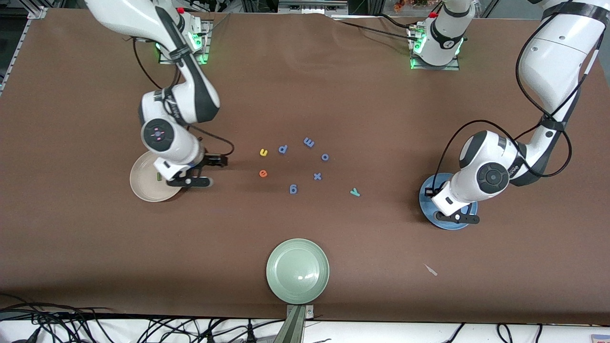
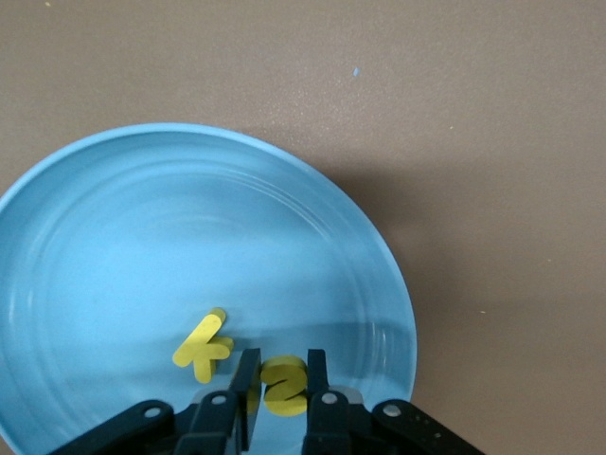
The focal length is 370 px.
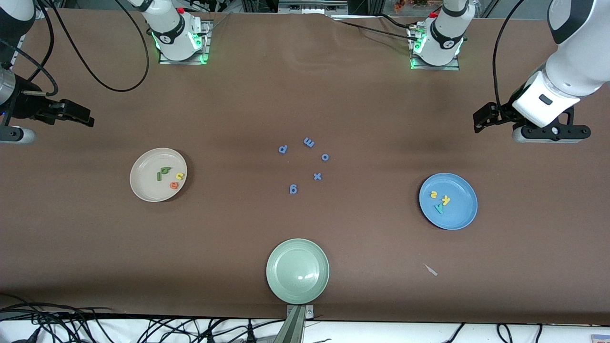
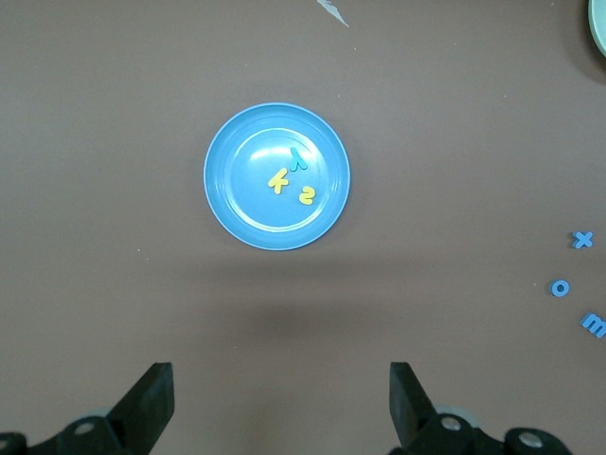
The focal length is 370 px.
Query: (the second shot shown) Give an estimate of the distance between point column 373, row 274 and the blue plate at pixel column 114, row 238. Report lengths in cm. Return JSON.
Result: {"value_cm": 11.9}
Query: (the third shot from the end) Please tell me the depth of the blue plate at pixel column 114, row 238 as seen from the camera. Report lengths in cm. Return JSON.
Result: {"value_cm": 16.8}
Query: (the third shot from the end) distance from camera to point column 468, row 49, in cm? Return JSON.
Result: {"value_cm": 15.5}
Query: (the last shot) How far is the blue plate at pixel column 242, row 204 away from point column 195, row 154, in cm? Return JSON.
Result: {"value_cm": 9.6}
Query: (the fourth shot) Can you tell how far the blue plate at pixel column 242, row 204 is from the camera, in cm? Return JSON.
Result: {"value_cm": 51.8}
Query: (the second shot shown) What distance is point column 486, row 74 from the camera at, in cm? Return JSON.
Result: {"value_cm": 15.7}
